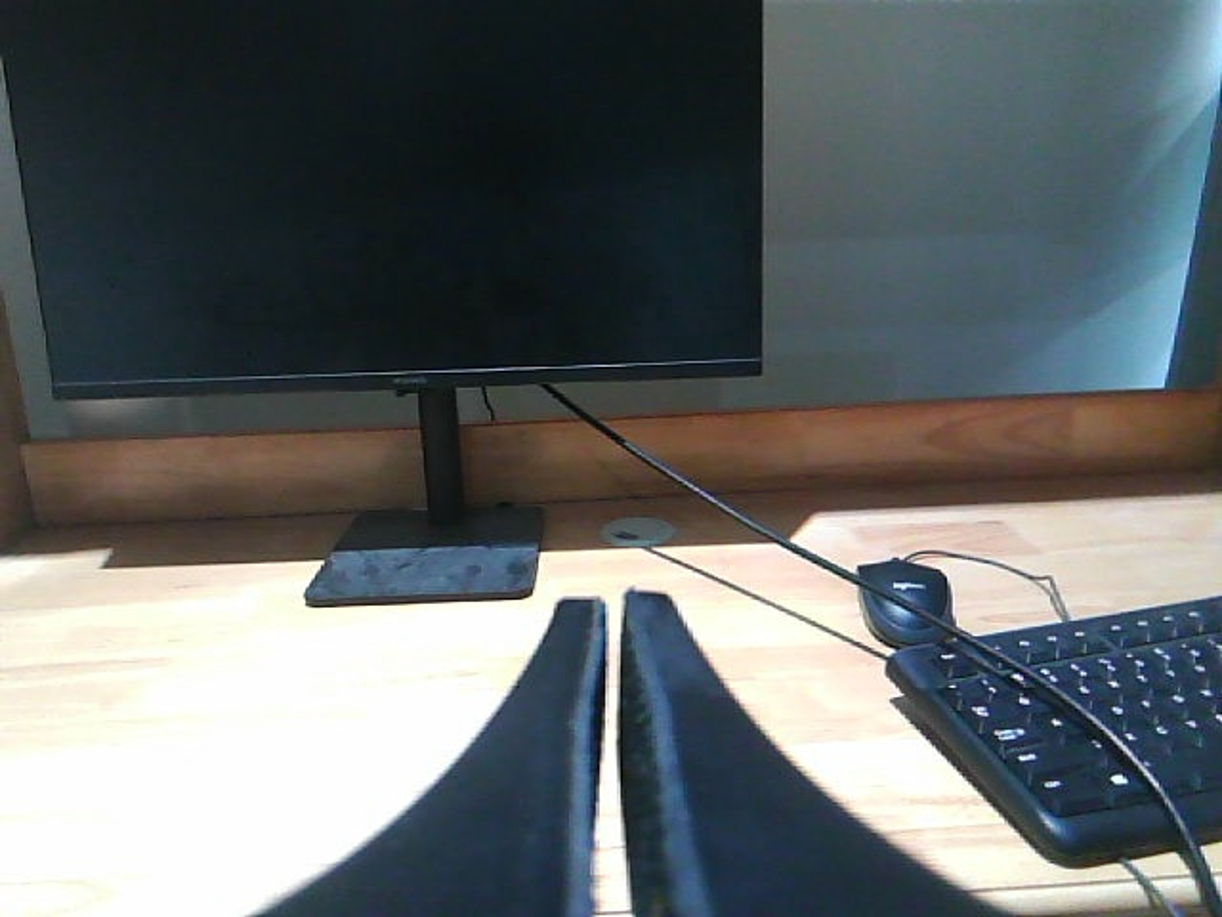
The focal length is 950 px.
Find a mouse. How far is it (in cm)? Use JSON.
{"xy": [913, 593], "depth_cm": 63.1}
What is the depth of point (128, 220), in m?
0.674
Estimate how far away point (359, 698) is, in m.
0.585
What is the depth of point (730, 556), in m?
0.772
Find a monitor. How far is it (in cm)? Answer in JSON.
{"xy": [384, 191], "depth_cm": 67.6}
